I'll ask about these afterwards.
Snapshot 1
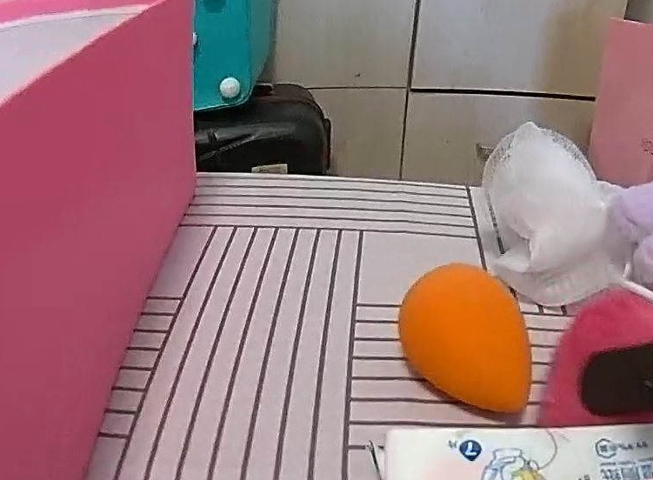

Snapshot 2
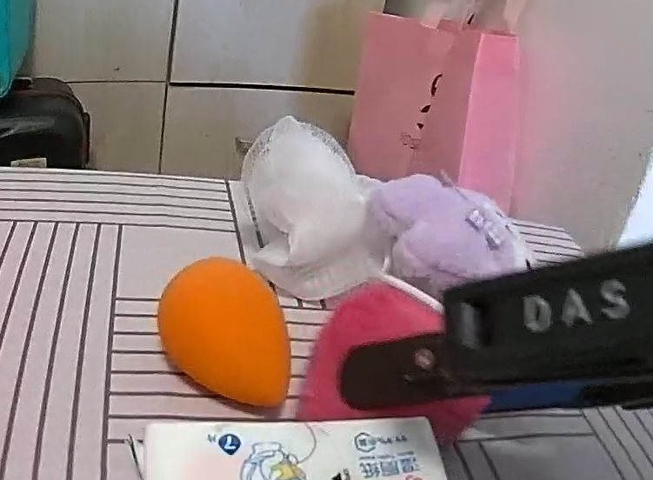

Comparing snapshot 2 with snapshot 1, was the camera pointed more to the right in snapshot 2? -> Yes.
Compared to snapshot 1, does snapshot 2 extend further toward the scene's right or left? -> Right.
